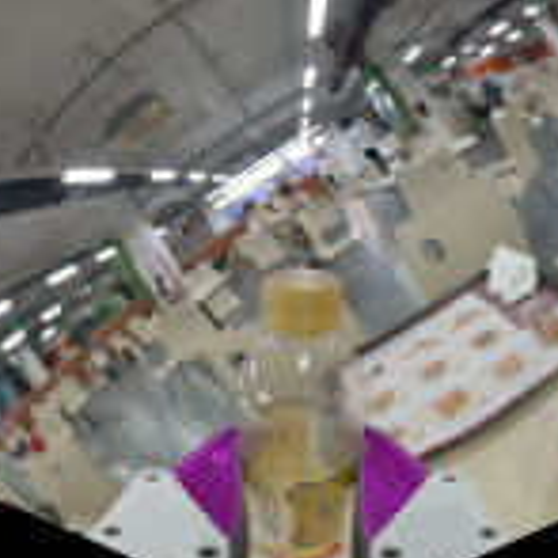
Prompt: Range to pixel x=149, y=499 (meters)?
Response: 0.07 meters from the camera.

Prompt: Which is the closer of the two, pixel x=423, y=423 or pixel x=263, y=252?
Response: Pixel x=423, y=423, it seems.

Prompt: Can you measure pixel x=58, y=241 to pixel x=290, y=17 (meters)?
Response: The distance is about 6.16 meters.

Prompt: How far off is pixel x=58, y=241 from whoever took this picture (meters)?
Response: It's about 5.97 meters away.

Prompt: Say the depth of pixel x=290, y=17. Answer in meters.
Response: Maybe 3.83 meters.

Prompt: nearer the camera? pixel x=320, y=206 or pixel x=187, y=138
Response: Pixel x=320, y=206, I think.

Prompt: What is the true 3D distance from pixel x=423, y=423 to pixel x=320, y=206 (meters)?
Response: About 3.67 meters apart.

